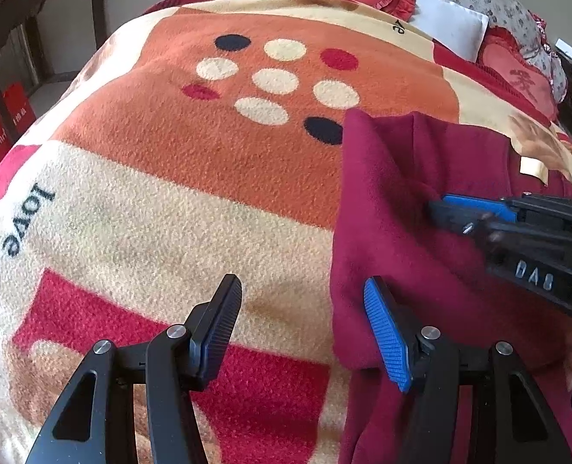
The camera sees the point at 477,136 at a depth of 0.177 m.
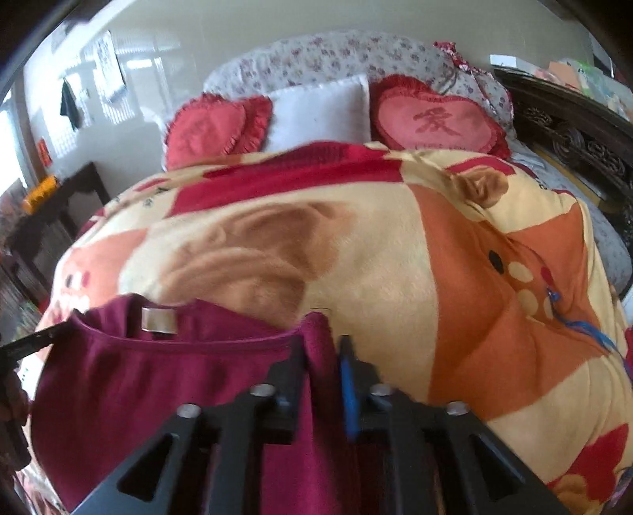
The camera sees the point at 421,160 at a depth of 0.296 m.
